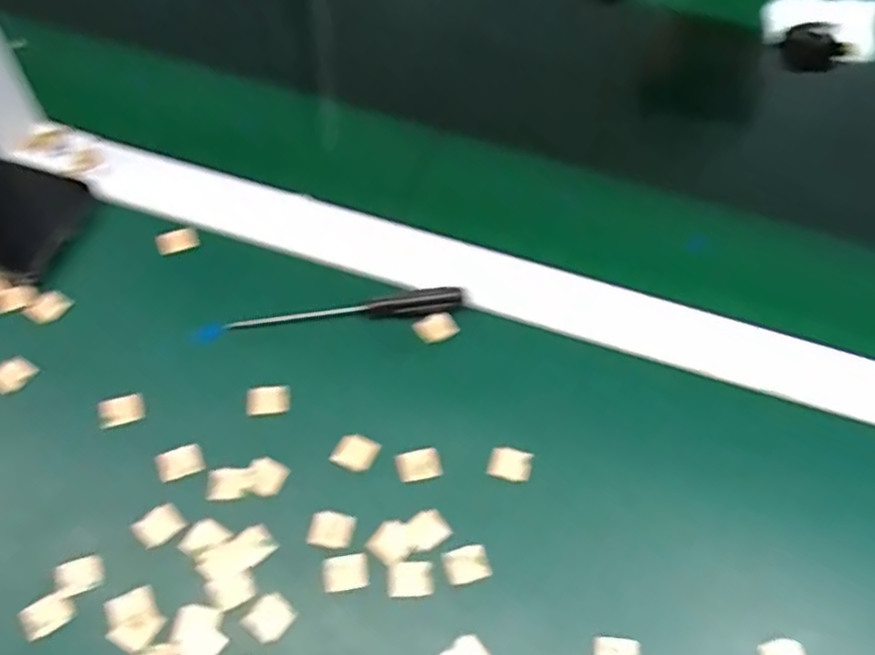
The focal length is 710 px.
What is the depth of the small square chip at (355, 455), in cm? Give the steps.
Opposite edges: (337, 443), (373, 461)
Actual size across the line of sight ≈ 2.1 cm
Size in the image = √((373 − 337)² + (461 − 443)²) = 40 px
Distance = focal length × actual size / size in the image = 710 × 2.1 / 40 = 37.3 cm
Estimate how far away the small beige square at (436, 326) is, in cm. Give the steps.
Opposite edges: (418, 337), (454, 319)
Actual size across the line of sight ≈ 2.3 cm
Size in the image = √((454 − 418)² + (337 − 319)²) = 40 px
Distance = focal length × actual size / size in the image = 710 × 2.3 / 40 = 40.8 cm
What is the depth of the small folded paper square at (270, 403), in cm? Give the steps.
Opposite edges: (246, 401), (289, 401)
Actual size across the line of sight ≈ 2.3 cm
Size in the image = 289 − 246 = 43 px
Distance = focal length × actual size / size in the image = 710 × 2.3 / 43 = 38.0 cm
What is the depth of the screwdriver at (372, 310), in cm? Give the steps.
Opposite edges: (197, 328), (465, 297)
Actual size across the line of sight ≈ 15.2 cm
Size in the image = √((465 − 197)² + (328 − 297)²) = 270 px
Distance = focal length × actual size / size in the image = 710 × 15.2 / 270 = 40.0 cm
